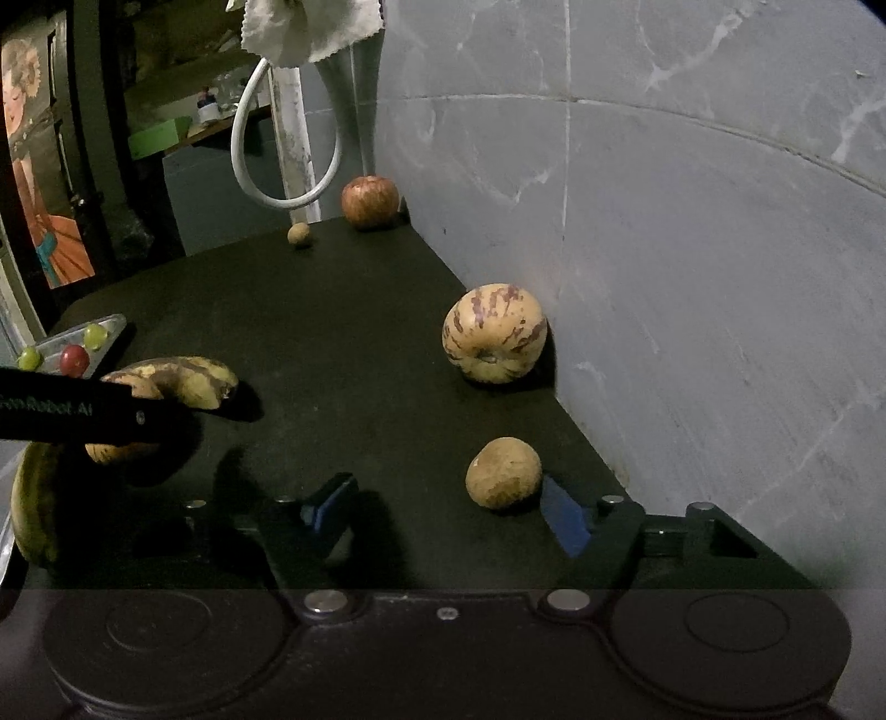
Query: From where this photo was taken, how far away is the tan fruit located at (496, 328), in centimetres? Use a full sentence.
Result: From the lens, the tan fruit located at (496, 328) is about 19.2 cm away.
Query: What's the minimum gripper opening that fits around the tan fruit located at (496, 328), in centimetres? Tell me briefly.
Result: The tan fruit located at (496, 328) is roughly 4.9 cm across.
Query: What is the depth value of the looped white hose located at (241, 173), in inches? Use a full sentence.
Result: Along the camera's viewing axis, the looped white hose located at (241, 173) is 20.2 in out.
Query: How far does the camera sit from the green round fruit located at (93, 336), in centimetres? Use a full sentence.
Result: The depth of the green round fruit located at (93, 336) is 28.2 cm.
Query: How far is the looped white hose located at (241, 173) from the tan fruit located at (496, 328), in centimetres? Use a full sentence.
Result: The Euclidean distance from the looped white hose located at (241, 173) to the tan fruit located at (496, 328) measures 54.5 cm.
